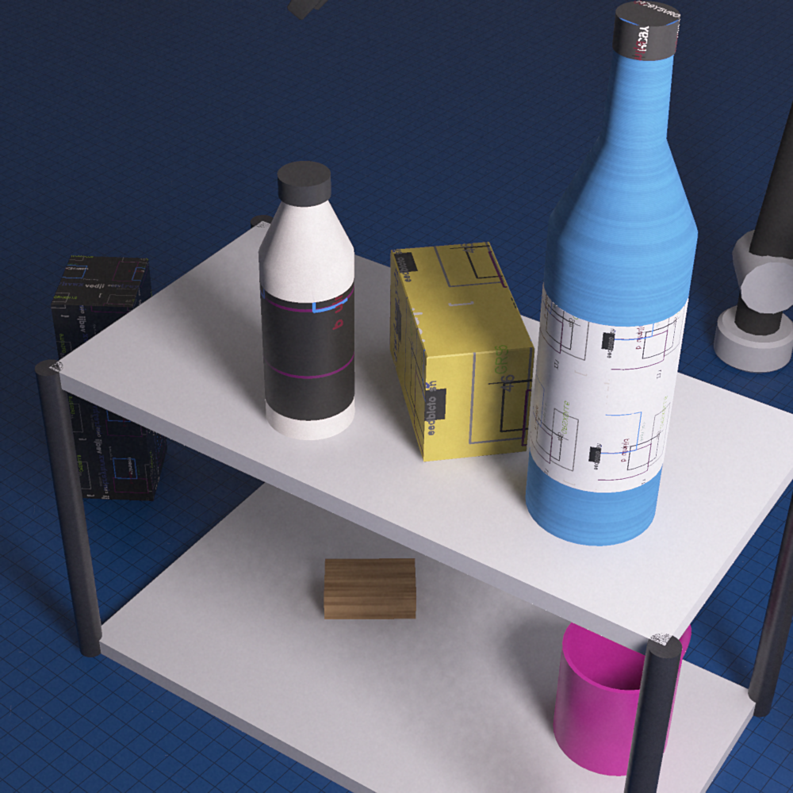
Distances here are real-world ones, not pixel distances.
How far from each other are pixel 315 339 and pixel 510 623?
0.36m

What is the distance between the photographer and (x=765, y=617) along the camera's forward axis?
1.05 metres

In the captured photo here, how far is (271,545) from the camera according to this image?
1.22 metres

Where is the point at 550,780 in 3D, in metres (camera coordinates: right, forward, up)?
(0.105, 1.039, -0.262)

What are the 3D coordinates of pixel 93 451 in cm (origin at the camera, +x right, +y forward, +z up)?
(-24.9, 125.5, -4.5)

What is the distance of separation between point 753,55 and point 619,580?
4.407ft

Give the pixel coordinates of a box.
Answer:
(460,351)

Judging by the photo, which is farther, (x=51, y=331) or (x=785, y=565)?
(x=51, y=331)

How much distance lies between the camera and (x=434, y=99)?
6.231ft

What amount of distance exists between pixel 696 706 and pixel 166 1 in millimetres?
1402

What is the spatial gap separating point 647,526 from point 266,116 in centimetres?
110.7

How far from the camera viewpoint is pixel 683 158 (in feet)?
5.85

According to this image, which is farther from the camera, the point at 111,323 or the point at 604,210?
the point at 111,323

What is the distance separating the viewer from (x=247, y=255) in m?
1.11

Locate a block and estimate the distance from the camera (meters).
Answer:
[369, 588], 1.152 meters

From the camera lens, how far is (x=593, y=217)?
29.58 inches

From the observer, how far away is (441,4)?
7.017 feet

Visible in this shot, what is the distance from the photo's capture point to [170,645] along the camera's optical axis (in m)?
1.14

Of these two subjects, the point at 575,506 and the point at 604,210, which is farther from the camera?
the point at 575,506
